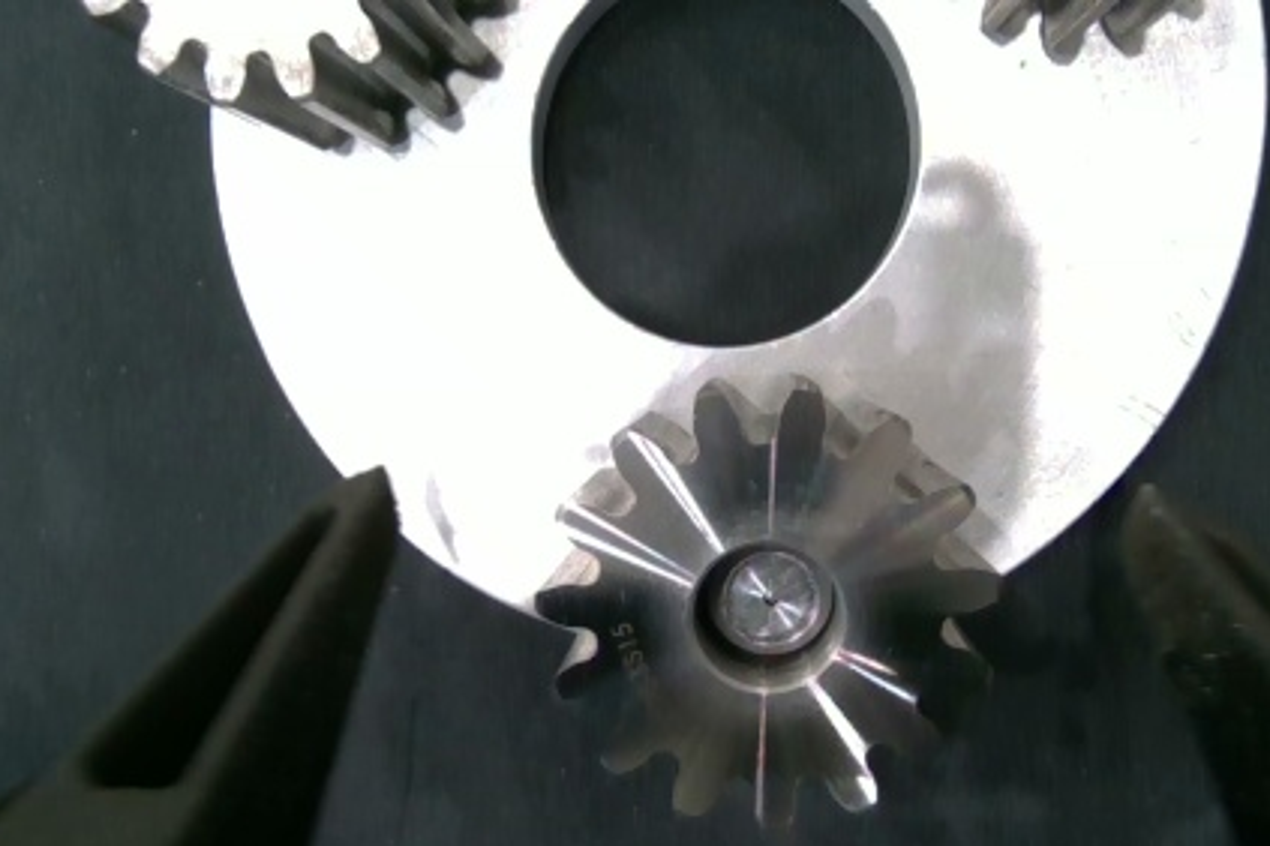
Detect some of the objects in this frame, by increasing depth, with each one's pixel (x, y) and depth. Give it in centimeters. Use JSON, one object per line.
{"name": "metal bevel gear", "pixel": [328, 73], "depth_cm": 11.0}
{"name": "metal spur gear", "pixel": [779, 598], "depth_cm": 11.0}

